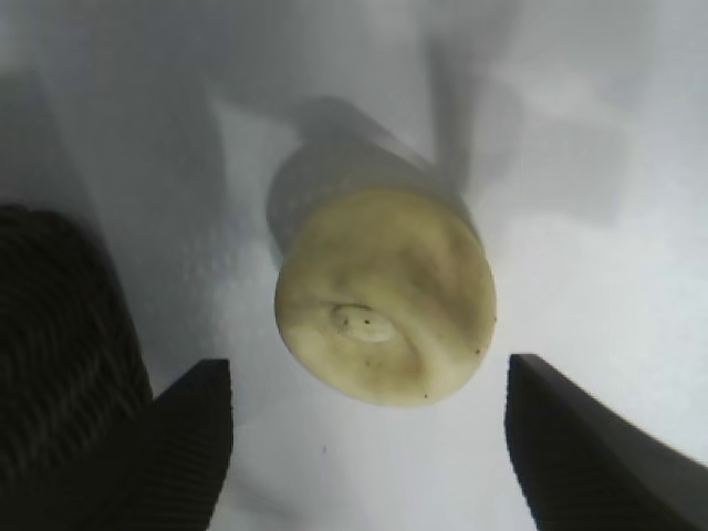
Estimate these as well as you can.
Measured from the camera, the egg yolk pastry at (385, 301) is 13.7 cm away.
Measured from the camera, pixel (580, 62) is 13.9 cm away.
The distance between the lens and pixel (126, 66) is 16.2 cm.
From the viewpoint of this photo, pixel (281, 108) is 15.8 cm away.
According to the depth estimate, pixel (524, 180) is 15.3 cm from the camera.
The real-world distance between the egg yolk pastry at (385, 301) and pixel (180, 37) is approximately 9.1 cm.
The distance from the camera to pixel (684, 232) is 15.0 cm.
